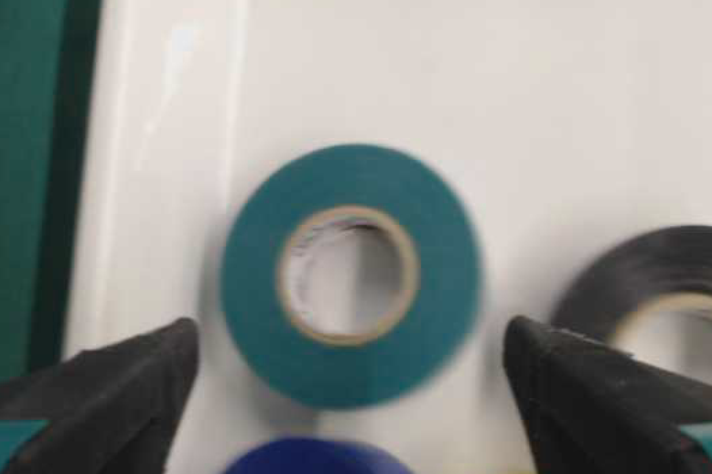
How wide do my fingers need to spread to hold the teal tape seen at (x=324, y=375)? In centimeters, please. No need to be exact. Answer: 7 cm
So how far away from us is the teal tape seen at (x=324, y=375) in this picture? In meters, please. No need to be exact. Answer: 0.22 m
